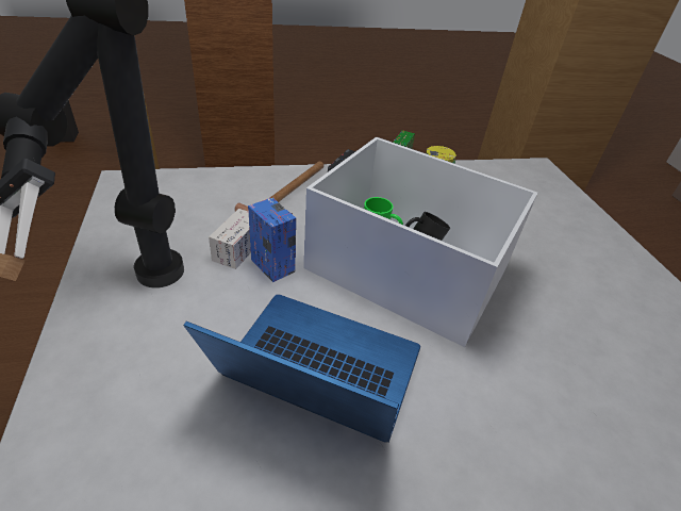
In this image, the depth of the box at x=272, y=238 is roughly 0.946 m.
Between the laptop at x=322, y=352 and the spot at x=613, y=127, the greater distance from the camera belongs to the spot at x=613, y=127.
The spot at x=359, y=229 lies at roughly 0.910 m from the camera.
In this image, the spot at x=358, y=184 is behind the spot at x=621, y=444 by roughly 0.340 m.
The spot at x=314, y=426 lies at roughly 0.771 m from the camera.
